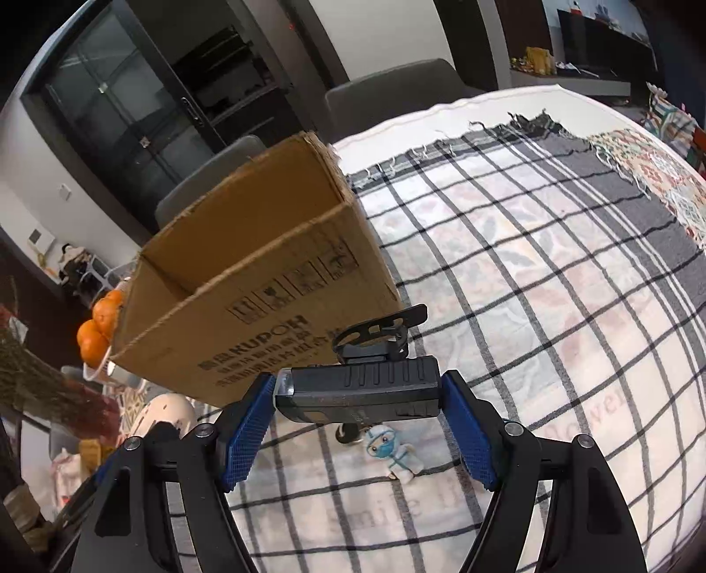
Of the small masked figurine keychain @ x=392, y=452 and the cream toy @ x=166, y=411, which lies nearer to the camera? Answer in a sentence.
Between the small masked figurine keychain @ x=392, y=452 and the cream toy @ x=166, y=411, the one that comes first in depth is the cream toy.
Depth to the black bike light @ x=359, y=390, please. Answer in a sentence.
The black bike light @ x=359, y=390 has a depth from the camera of 10.2 cm.
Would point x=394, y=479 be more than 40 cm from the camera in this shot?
no
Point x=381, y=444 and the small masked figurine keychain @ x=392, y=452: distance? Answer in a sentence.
Measured point to point, point x=381, y=444 and the small masked figurine keychain @ x=392, y=452 are 1.0 cm apart.
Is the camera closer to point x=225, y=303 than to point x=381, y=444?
yes
